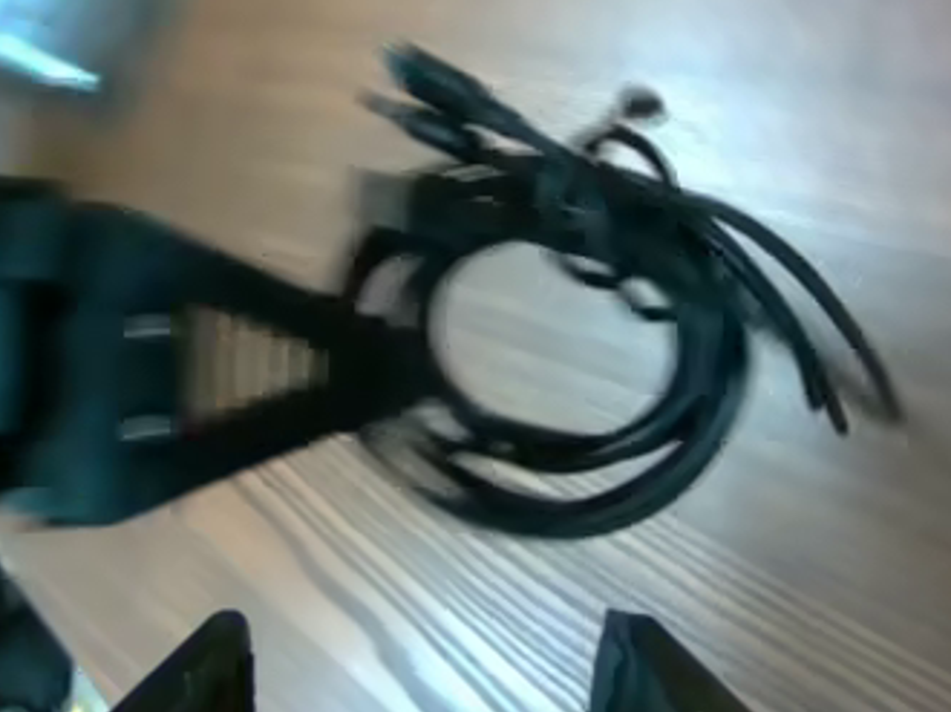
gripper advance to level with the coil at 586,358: 28.8 cm
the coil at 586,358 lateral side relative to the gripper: right
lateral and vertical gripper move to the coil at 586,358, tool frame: right: 6.2 cm, down: 11.5 cm
